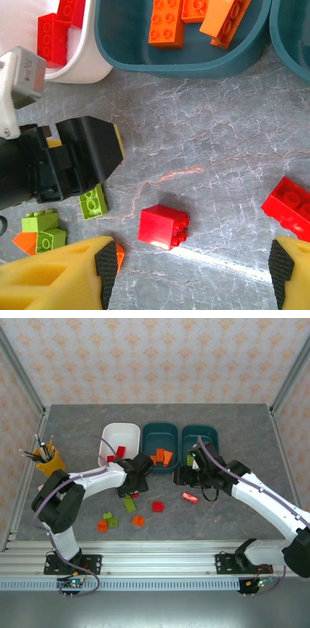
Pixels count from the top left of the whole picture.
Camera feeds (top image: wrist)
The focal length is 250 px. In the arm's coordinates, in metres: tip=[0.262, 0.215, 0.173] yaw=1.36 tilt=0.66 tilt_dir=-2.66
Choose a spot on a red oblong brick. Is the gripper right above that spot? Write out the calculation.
Red oblong brick: pixel (307, 213)
Where the gripper would land: (266, 196)
Gap right in the image ≈ 0.036 m
Gap up in the image ≈ -0.008 m
Image right, in the arm's axes = (cos(yaw), sin(yaw)) = (cos(1.36), sin(1.36)) = (0.209, 0.978)
Image up, in the arm's axes = (-sin(yaw), cos(yaw)) = (-0.978, 0.209)
Move = gap right * image right + gap up * image up = 0.036 * (0.209, 0.978) + (-0.008) * (-0.978, 0.209) = (0.015, 0.034) m
Target = tip + move = (0.262, 0.215) + (0.015, 0.034) = (0.277, 0.249) m
Distance to move = sqrt(0.015^2 + 0.034^2) = 0.037 m
Lined up (within 0.02 m)? 0.037 >= 0.02, so no
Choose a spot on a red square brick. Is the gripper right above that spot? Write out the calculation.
Red square brick: pixel (163, 226)
Where the gripper would land: (266, 196)
Gap right in the image ≈ -0.091 m
Gap up in the image ≈ -0.031 m
Image right, in the arm's axes = (cos(yaw), sin(yaw)) = (cos(1.36), sin(1.36)) = (0.209, 0.978)
Image up, in the arm's axes = (-sin(yaw), cos(yaw)) = (-0.978, 0.209)
Move = gap right * image right + gap up * image up = -0.091 * (0.209, 0.978) + (-0.031) * (-0.978, 0.209) = (0.011, -0.095) m
Target = tip + move = (0.262, 0.215) + (0.011, -0.095) = (0.273, 0.120) m
Distance to move = sqrt(0.011^2 + (-0.095)^2) = 0.096 m
Lined up (within 0.02 m)? 0.096 >= 0.02, so no
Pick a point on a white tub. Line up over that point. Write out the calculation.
White tub: pixel (79, 68)
Where the gripper would land: (266, 196)
Gap right in the image ≈ -0.175 m
Gap up in the image ≈ 0.128 m
Image right, in the arm's axes = (cos(yaw), sin(yaw)) = (cos(1.36), sin(1.36)) = (0.209, 0.978)
Image up, in the arm's axes = (-sin(yaw), cos(yaw)) = (-0.978, 0.209)
Move = gap right * image right + gap up * image up = -0.175 * (0.209, 0.978) + 0.128 * (-0.978, 0.209) = (-0.162, -0.144) m
Target = tip + move = (0.262, 0.215) + (-0.162, -0.144) = (0.100, 0.071) m
Distance to move = sqrt((-0.162)^2 + (-0.144)^2) = 0.217 m
Lined up already (within 0.02 m)? 0.217 >= 0.02, so no
